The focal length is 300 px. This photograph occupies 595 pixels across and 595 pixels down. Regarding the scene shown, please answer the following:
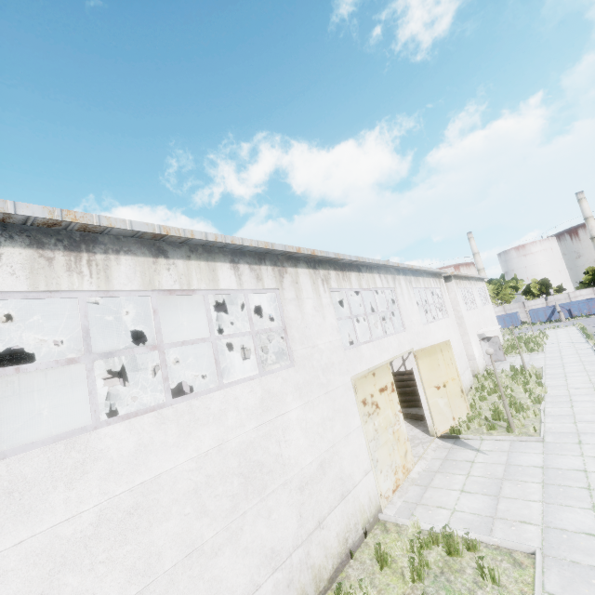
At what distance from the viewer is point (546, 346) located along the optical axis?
28.3m

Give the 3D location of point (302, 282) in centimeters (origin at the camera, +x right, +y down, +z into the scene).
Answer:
(15, -46, 886)

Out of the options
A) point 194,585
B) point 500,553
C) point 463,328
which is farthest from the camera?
point 463,328

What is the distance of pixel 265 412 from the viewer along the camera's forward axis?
6.62 m

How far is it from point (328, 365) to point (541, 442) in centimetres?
899

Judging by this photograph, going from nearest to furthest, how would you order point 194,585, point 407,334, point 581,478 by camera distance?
point 194,585 → point 581,478 → point 407,334

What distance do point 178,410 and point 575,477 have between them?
36.6 ft

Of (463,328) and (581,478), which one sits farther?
(463,328)

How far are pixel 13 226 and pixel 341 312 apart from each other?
79.0 feet

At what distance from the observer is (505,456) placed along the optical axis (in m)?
10.6

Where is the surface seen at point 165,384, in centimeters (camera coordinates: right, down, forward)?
(-232, 153, 524)

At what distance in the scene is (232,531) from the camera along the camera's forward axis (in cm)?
539

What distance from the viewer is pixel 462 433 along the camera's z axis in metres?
13.2

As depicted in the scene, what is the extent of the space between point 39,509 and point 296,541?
4879 mm

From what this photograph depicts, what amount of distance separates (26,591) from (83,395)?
27086mm

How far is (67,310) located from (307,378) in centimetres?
1066

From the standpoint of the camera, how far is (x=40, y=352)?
16.4 metres

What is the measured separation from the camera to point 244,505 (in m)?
5.68

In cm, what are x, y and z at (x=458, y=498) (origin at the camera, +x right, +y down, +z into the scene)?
(478, 596, 881)

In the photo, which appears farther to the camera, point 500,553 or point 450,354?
point 450,354

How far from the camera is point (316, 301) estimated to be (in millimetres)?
9133

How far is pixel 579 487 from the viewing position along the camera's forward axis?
816 centimetres
